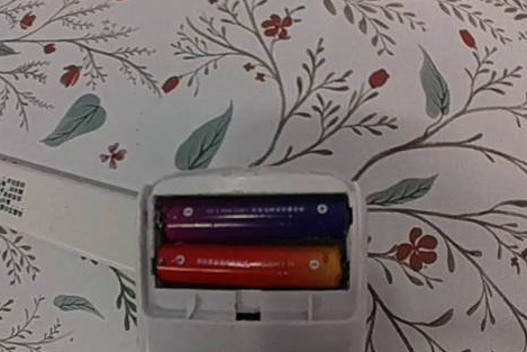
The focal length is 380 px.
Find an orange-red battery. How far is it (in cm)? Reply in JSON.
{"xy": [184, 264], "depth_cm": 8.5}
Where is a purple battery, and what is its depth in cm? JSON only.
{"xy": [255, 218], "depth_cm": 8.5}
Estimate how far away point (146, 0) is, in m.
0.158
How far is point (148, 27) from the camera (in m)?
0.156
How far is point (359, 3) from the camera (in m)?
0.145
